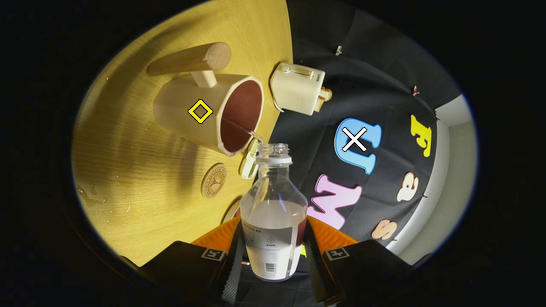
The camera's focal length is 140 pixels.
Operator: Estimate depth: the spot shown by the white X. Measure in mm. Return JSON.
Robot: {"answer_mm": 723}
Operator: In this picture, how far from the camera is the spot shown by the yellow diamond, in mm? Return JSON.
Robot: {"answer_mm": 82}
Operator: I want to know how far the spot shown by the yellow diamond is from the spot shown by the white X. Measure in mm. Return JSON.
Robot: {"answer_mm": 820}
